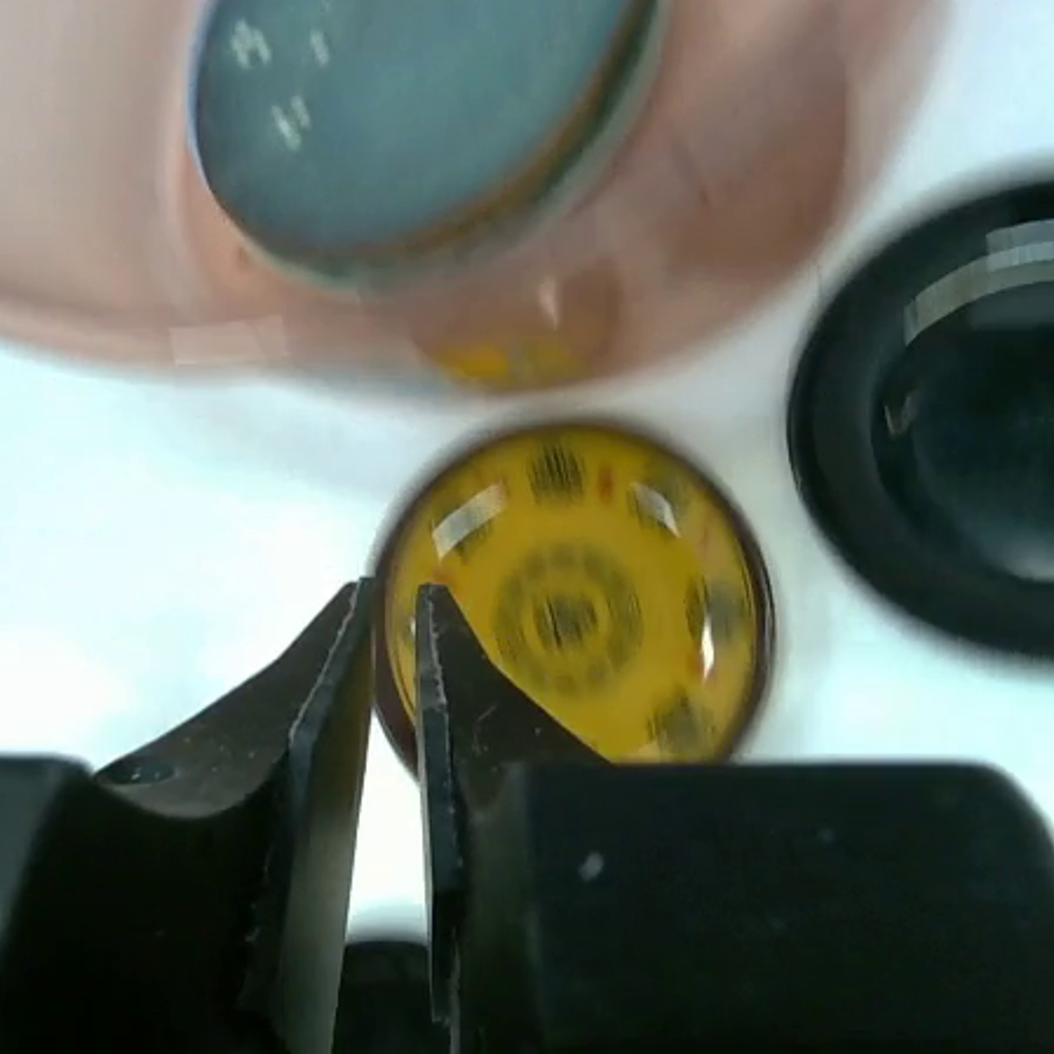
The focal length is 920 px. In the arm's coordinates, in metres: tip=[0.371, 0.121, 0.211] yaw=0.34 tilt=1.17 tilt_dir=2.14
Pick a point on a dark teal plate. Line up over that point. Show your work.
Dark teal plate: at (421, 80)
Spot straight below the gripper: (673, 667)
Gap right in the picture ≈ -0.068 m
Gap up in the picture ≈ 0.211 m
Picture right, in the arm's axes = (cos(yaw), sin(yaw)) = (cos(0.34), sin(0.34)) = (0.943, 0.333)
Picture up, in the arm's axes = (-sin(yaw), cos(yaw)) = (-0.333, 0.943)
Move = gap right * picture right + gap up * picture up = -0.068 * (0.943, 0.333) + 0.211 * (-0.333, 0.943) = (-0.134, 0.176) m
Target = tip + move = (0.371, 0.121) + (-0.134, 0.176) = (0.237, 0.297) m
Distance to move = sqrt((-0.134)^2 + 0.176^2) = 0.221 m
Lined up to begin with (within 0.02 m)? 0.221 >= 0.02, so no
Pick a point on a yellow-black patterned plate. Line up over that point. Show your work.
Yellow-black patterned plate: at (585, 597)
Spot straight below the gripper: (673, 667)
Gap right in the picture ≈ -0.030 m
Gap up in the picture ≈ 0.026 m
Picture right, in the arm's axes = (cos(yaw), sin(yaw)) = (cos(0.34), sin(0.34)) = (0.943, 0.333)
Picture up, in the arm's axes = (-sin(yaw), cos(yaw)) = (-0.333, 0.943)
Move = gap right * picture right + gap up * picture up = -0.030 * (0.943, 0.333) + 0.026 * (-0.333, 0.943) = (-0.037, 0.015) m
Target = tip + move = (0.371, 0.121) + (-0.037, 0.015) = (0.334, 0.136) m
Distance to move = sqrt((-0.037)^2 + 0.015^2) = 0.040 m
Lined up to begin with (within 0.02 m)? 0.040 >= 0.02, so no
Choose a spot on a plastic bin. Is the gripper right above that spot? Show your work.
Plastic bin: at (10, 257)
Spot straight below the gripper: (673, 667)
Gap right in the picture ≈ -0.194 m
Gap up in the picture ≈ 0.139 m
Picture right, in the arm's axes = (cos(yaw), sin(yaw)) = (cos(0.34), sin(0.34)) = (0.943, 0.333)
Picture up, in the arm's axes = (-sin(yaw), cos(yaw)) = (-0.333, 0.943)
Move = gap right * picture right + gap up * picture up = -0.194 * (0.943, 0.333) + 0.139 * (-0.333, 0.943) = (-0.229, 0.066) m
Target = tip + move = (0.371, 0.121) + (-0.229, 0.066) = (0.142, 0.187) m
Distance to move = sqrt((-0.229)^2 + 0.066^2) = 0.238 m
Lined up (within 0.02 m)? 0.238 >= 0.02, so no
